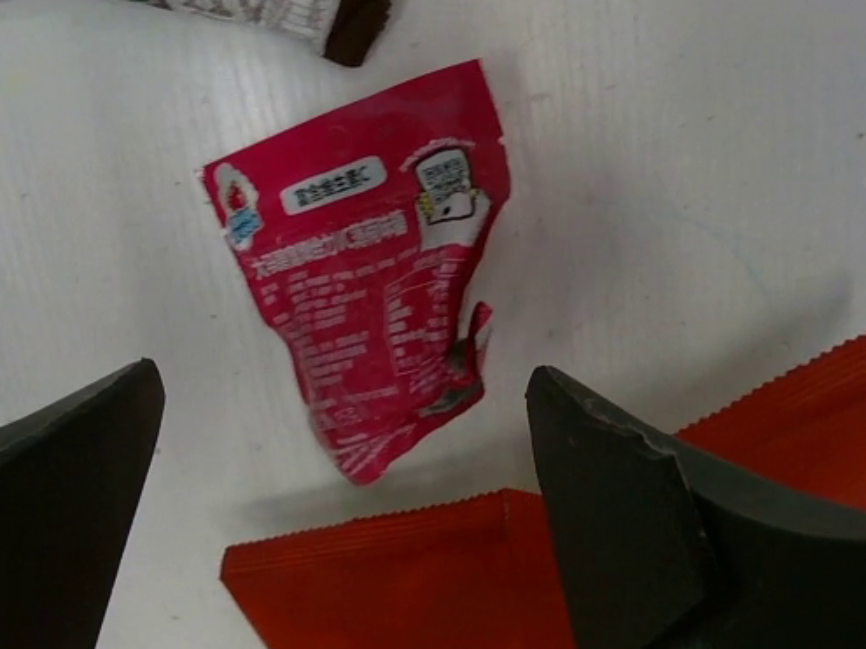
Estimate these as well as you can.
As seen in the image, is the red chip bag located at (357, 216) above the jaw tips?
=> yes
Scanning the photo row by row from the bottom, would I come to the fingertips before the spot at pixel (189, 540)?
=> no
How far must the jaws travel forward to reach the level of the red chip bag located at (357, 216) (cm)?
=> around 5.4 cm
